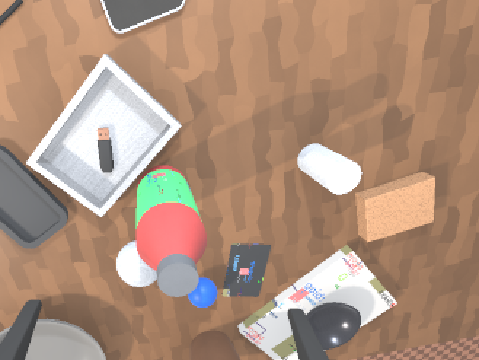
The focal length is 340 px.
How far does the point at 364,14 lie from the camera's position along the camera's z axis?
405mm

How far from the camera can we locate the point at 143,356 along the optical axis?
477mm

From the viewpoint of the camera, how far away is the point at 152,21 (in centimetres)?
34.3

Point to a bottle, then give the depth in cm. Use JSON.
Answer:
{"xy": [169, 229], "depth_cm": 26.3}

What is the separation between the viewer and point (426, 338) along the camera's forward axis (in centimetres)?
60.8

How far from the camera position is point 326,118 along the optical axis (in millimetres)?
431

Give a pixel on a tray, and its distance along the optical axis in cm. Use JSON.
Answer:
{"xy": [125, 137], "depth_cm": 36.9}

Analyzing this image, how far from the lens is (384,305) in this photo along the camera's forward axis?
1.761 ft

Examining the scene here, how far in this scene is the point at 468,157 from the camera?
49.9 cm

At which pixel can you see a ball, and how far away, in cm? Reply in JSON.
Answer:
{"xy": [134, 267], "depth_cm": 36.5}

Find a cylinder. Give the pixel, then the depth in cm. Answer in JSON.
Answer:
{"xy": [329, 168], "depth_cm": 37.4}

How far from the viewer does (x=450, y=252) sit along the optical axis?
21.66 inches
